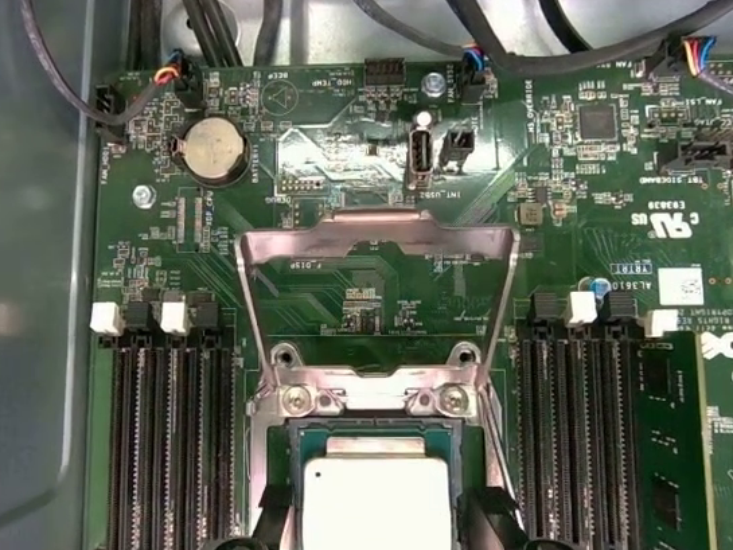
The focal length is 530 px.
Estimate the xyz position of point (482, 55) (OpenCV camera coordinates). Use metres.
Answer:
(0.034, -0.064, 0.157)

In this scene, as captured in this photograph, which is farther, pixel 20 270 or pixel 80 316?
pixel 80 316

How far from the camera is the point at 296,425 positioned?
0.520ft

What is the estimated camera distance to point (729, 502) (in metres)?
0.159

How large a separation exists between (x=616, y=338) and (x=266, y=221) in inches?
4.40

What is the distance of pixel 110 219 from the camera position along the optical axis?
0.170 meters

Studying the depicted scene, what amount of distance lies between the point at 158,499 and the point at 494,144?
153 millimetres

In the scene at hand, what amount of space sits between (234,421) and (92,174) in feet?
0.304

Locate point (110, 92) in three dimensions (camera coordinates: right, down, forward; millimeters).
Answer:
(-81, -58, 164)

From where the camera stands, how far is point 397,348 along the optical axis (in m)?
0.165

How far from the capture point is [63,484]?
0.152 metres

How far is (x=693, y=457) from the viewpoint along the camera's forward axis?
133 mm

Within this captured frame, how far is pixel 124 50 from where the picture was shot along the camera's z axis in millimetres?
188

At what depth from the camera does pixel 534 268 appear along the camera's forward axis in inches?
6.61

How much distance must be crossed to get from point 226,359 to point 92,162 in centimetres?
7.9

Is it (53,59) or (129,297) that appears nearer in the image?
(53,59)

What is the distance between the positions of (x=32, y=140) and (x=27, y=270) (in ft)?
0.118

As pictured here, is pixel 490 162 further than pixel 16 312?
Yes

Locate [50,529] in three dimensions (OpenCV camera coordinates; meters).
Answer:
(-0.090, 0.073, 0.146)

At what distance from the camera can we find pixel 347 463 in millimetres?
152

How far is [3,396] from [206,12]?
14.3 cm
